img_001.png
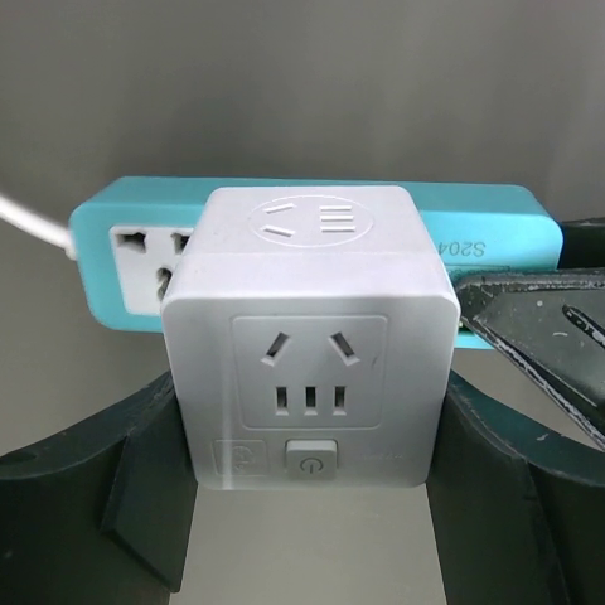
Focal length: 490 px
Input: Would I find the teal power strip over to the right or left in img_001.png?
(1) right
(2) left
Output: 1
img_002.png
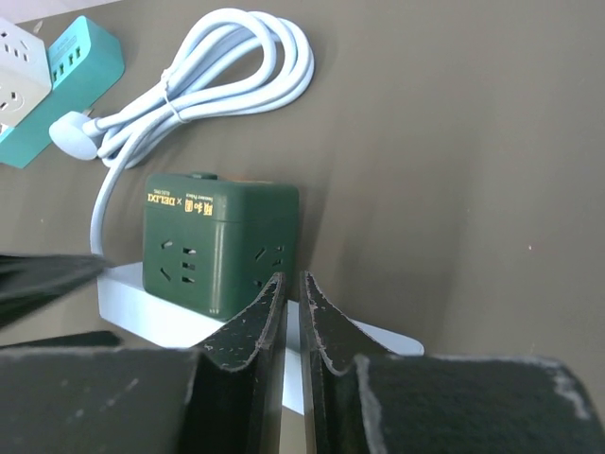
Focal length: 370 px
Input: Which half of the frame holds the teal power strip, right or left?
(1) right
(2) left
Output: 2
